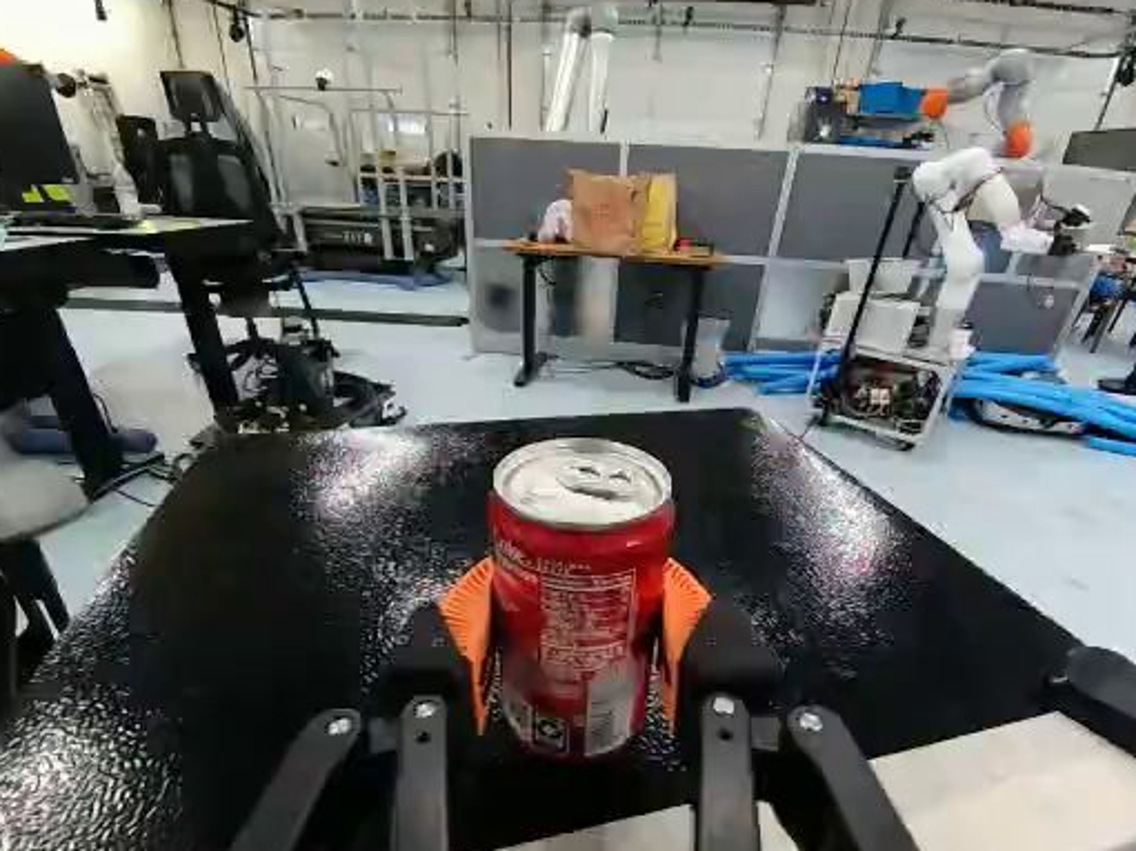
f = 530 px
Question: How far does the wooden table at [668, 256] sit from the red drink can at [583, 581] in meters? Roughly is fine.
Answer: about 2.5 m

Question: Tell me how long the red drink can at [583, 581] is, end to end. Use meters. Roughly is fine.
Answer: about 0.1 m

